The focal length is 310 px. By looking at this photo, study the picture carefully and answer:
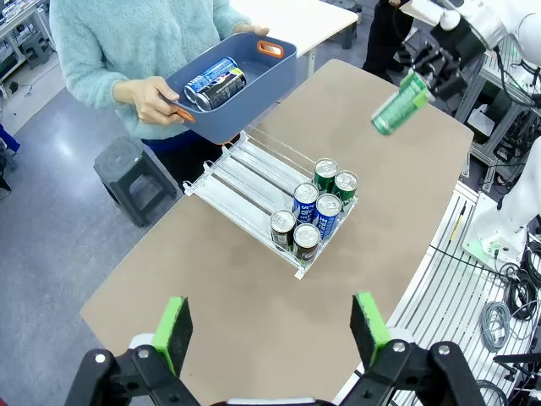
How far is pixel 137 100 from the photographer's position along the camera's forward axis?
0.553 m

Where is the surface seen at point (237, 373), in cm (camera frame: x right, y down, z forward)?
(-7.3, 35.9, 58.2)

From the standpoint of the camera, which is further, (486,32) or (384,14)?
(384,14)

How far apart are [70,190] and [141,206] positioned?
0.691 m

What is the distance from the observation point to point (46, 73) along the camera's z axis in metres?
2.777

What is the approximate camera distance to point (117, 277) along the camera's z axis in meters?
0.688

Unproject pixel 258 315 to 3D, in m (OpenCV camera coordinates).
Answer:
(-0.028, 0.243, 0.641)

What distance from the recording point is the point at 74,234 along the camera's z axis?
1.733 meters

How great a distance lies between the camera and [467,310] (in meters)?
0.733

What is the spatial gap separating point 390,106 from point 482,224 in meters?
0.605

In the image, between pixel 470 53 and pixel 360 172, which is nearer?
pixel 470 53

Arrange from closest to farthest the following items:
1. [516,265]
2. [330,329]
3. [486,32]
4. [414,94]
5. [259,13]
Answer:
[486,32] → [414,94] → [330,329] → [516,265] → [259,13]

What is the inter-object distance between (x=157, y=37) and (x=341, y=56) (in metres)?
2.348

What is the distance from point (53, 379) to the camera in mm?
1263

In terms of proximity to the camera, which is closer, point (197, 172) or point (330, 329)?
point (330, 329)

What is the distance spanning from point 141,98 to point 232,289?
1.500ft

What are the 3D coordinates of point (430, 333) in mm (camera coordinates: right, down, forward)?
(443, 355, 714)

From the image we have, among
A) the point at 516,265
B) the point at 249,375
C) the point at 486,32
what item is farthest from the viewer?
the point at 516,265

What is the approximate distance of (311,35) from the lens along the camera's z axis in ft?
3.791

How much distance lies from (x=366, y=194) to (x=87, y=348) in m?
1.665

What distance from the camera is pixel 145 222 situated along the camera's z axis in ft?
5.676

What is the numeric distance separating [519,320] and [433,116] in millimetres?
740

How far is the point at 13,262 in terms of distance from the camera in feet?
5.328
